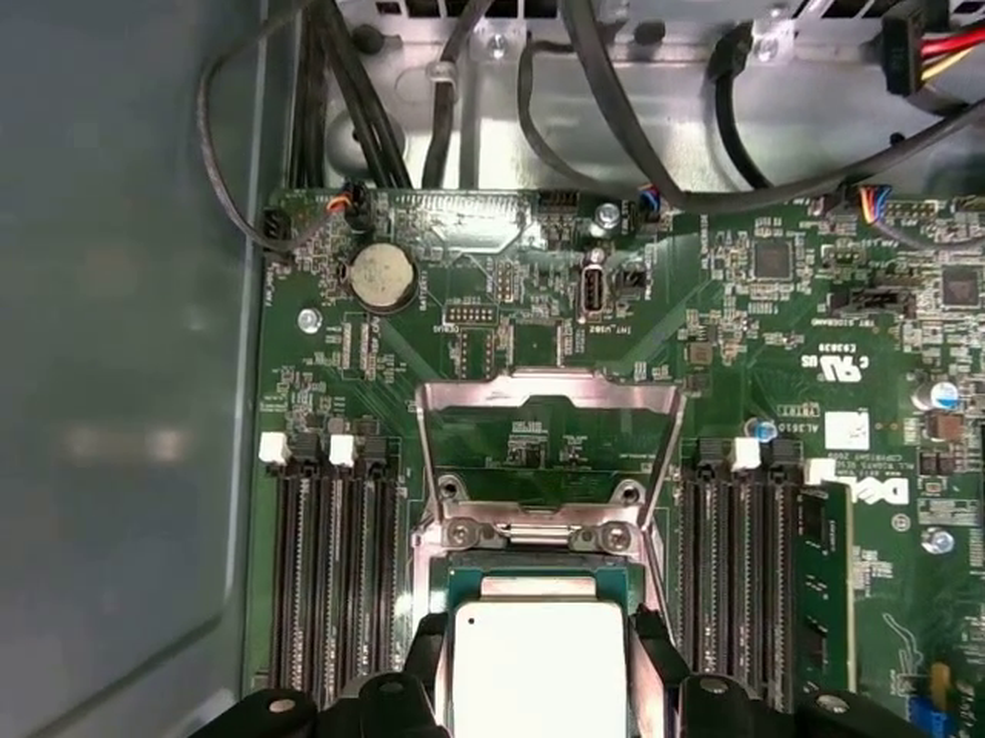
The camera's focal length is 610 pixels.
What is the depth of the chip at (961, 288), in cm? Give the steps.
Actual size ≈ 1.3 cm
Opposite edges: (961, 266), (961, 306)
Apparent size = 306 - 266 = 40 px
Depth = focal length * actual size / apparent size = 610 * 1.3 / 40 = 19.8 cm
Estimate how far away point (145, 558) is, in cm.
14.2
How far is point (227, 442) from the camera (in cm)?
18.2
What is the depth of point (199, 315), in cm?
16.5
